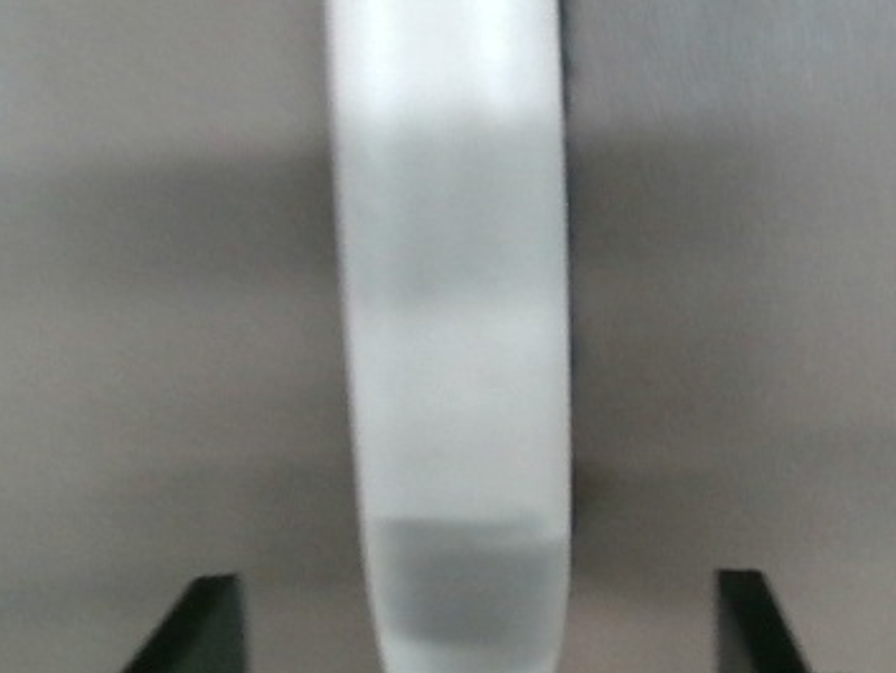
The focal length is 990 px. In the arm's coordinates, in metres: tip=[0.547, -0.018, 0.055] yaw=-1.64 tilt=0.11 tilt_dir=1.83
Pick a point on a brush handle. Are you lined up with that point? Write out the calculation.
Brush handle: pixel (450, 273)
Where the gripper would land: (489, 575)
Gap right in the image ≈ -0.006 m
Gap up in the image ≈ 0.054 m
Image right, in the arm's axes = (cos(yaw), sin(yaw)) = (cos(-1.64), sin(-1.64)) = (-0.069, -0.998)
Image up, in the arm's axes = (-sin(yaw), cos(yaw)) = (0.998, -0.069)
Move = gap right × image right + gap up × image up = -0.006 × (-0.069, -0.998) + 0.054 × (0.998, -0.069) = (0.054, 0.002) m
New position = tip + move = (0.547, -0.018) + (0.054, 0.002) = (0.601, -0.016) m
Distance to move = √(0.054² + 0.002²) = 0.054 m
Lined up (within 0.02 m)? 0.054 ≥ 0.02, so no
